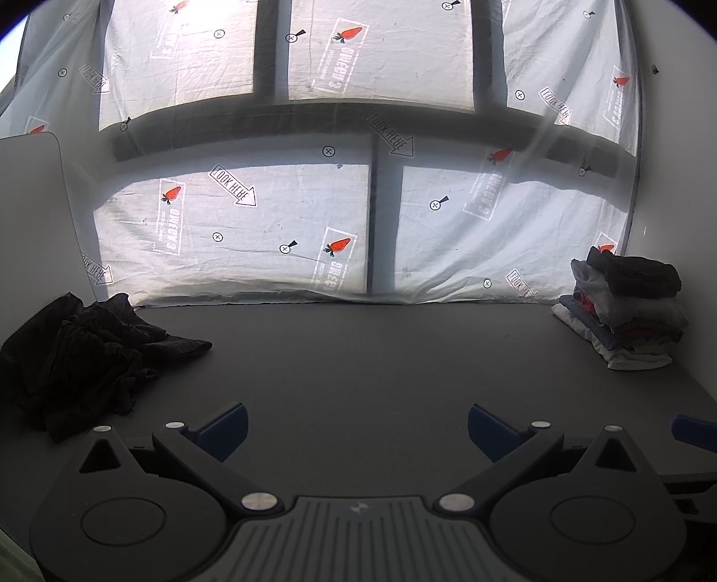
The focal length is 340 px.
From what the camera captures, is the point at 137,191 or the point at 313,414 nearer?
the point at 313,414

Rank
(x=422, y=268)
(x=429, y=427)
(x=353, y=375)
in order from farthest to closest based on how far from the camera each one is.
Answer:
1. (x=422, y=268)
2. (x=353, y=375)
3. (x=429, y=427)

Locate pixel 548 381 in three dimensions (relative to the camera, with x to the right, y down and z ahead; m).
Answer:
(0.389, 0.109, 0.600)

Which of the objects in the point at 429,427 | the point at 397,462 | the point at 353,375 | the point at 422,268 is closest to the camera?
the point at 397,462

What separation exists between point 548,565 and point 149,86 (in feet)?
3.319

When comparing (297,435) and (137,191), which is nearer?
(297,435)

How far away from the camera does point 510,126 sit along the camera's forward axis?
2.206 feet

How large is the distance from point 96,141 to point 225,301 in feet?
2.024

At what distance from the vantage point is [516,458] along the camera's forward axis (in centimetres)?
7.6

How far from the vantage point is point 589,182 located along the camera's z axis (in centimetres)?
74.1

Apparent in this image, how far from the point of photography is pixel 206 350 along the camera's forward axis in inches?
26.20

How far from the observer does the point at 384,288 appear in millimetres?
892

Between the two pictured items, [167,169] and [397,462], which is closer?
[397,462]

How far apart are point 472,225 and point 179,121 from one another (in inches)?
31.57

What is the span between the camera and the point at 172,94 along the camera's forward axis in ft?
1.935

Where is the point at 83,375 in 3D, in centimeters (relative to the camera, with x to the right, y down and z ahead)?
(-49.2, 8.6, 44.9)

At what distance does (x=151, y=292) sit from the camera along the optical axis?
0.843 m

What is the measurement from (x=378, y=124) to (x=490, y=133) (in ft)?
0.926

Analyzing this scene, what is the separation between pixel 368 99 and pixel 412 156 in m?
0.175

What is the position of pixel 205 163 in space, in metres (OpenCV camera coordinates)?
(-0.372, -0.404, 0.693)

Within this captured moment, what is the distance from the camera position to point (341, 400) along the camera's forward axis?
1.820ft

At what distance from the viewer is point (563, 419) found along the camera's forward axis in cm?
50.3

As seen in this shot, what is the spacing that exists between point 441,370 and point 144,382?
58.1 cm
